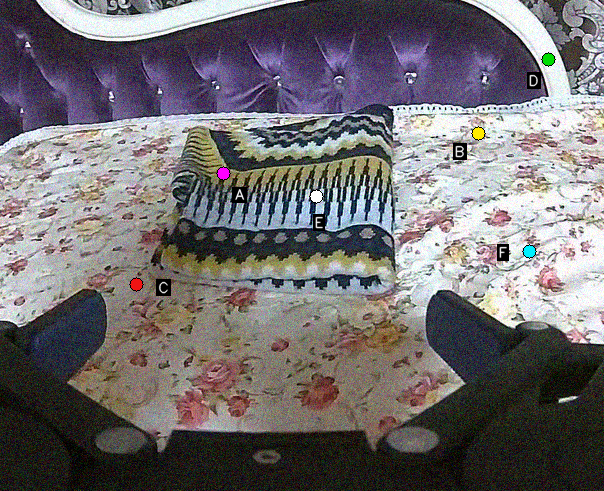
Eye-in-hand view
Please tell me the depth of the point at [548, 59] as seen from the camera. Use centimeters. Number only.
56.9

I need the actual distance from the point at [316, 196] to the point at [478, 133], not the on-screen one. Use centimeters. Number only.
26.3

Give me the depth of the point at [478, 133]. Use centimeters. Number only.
55.1

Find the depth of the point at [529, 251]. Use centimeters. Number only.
36.3

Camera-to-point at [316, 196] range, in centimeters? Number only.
40.4

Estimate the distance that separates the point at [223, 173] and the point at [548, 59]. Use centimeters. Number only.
45.9

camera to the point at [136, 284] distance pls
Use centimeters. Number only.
39.9

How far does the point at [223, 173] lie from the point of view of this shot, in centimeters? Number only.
44.5

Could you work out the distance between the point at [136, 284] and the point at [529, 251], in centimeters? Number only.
32.1

